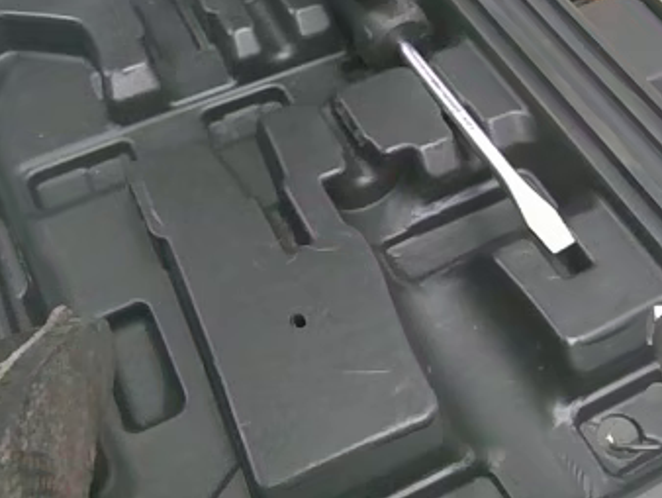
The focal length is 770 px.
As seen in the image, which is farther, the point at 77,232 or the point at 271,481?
the point at 77,232

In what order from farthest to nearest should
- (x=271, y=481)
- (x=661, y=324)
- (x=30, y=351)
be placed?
(x=271, y=481), (x=661, y=324), (x=30, y=351)

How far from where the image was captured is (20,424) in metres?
0.069

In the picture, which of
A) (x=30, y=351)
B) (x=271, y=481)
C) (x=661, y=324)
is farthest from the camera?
(x=271, y=481)

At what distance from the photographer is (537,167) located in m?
0.190

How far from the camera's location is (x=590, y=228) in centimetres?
17.2

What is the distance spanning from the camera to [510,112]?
0.190 m

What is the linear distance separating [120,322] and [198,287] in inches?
0.87

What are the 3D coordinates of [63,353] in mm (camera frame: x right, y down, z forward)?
(-29, 11, 84)

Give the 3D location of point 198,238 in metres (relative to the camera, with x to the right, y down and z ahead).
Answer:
(-0.030, -0.002, 0.172)

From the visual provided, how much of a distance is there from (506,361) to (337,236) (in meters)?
0.046

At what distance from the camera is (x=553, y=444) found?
15.5cm

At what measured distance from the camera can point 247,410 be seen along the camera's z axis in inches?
5.91

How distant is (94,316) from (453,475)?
85 mm

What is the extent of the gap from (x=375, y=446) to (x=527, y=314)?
0.045 m

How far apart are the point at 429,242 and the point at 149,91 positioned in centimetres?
8.4

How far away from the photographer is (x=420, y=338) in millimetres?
166

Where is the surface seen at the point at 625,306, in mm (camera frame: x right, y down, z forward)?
(62, 12, 162)

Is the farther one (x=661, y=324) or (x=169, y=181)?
(x=169, y=181)

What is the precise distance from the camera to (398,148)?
0.185 metres

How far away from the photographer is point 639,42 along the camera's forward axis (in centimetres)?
19.8

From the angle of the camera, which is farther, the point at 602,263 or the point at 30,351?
the point at 602,263

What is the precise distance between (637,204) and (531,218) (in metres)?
0.024
